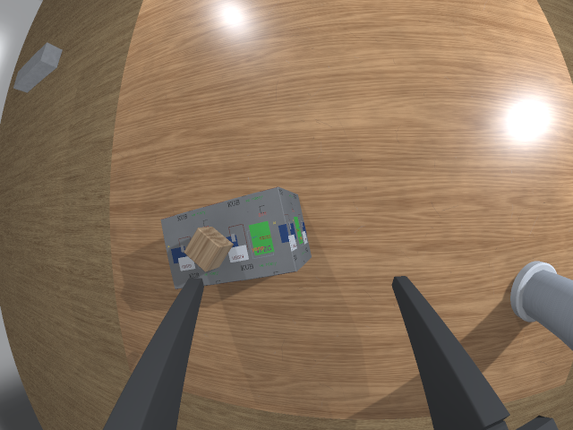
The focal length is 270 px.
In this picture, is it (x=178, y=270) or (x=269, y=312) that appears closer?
(x=178, y=270)

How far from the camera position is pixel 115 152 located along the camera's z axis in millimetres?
453

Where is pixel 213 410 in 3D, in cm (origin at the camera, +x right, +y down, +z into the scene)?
(-42.8, 114.6, 126.1)

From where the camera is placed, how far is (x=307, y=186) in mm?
362

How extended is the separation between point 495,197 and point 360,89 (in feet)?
0.80

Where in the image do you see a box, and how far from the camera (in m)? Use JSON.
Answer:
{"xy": [252, 232], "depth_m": 0.274}

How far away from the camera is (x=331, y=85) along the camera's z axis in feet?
1.16

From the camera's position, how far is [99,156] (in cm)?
147.2

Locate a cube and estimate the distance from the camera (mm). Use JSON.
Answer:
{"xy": [208, 248], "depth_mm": 252}

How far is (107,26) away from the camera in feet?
5.08

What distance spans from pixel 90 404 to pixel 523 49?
328.1cm

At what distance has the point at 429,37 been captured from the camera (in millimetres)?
315

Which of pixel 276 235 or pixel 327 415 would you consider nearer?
pixel 276 235

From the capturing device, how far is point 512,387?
0.27 metres

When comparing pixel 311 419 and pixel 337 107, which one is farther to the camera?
pixel 311 419

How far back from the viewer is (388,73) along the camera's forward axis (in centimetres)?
33.4

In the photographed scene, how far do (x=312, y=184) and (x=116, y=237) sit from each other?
14.97 inches

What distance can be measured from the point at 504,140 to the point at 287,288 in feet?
1.26

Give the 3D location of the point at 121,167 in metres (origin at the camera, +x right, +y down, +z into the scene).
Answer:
(-0.316, -0.090, 0.448)
